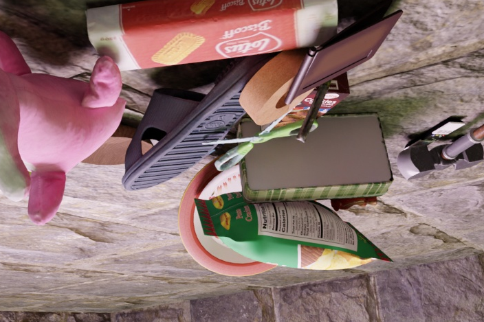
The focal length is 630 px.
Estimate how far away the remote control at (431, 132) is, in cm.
98.5
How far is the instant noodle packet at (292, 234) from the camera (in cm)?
89.8
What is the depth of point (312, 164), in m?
0.838
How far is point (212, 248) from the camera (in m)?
1.008
